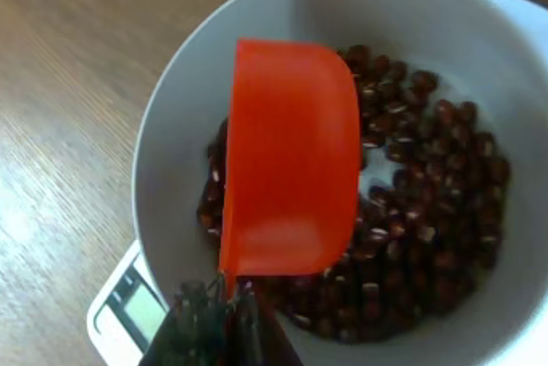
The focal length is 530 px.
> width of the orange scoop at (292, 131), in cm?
2.8 centimeters
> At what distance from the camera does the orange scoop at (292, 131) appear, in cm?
10.8 centimeters
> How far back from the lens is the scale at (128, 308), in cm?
23.6 centimeters
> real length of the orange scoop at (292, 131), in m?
0.051 meters
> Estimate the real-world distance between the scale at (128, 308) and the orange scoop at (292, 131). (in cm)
16.3 centimeters
